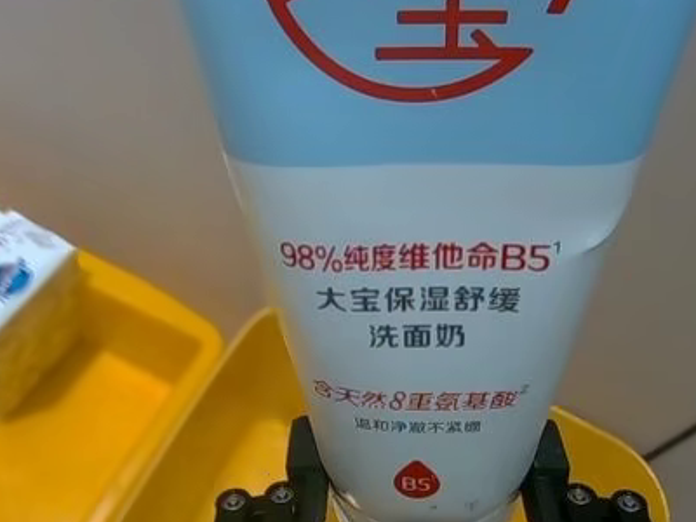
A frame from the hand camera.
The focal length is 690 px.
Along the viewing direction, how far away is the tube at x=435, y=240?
9.0 cm.
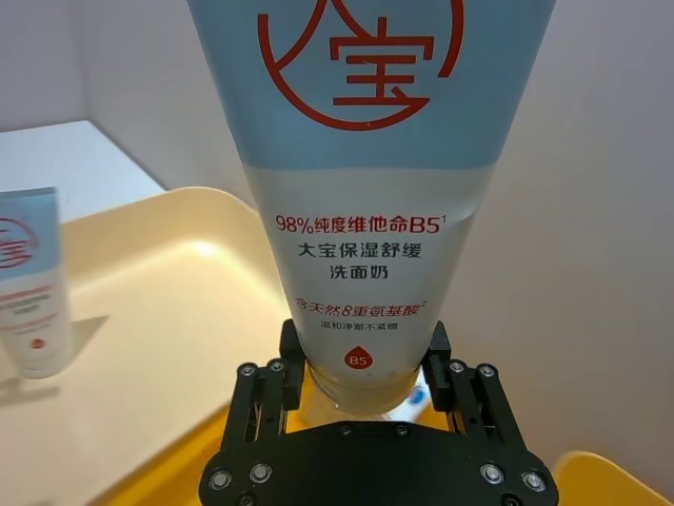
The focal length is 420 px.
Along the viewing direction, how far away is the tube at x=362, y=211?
9.4 cm.
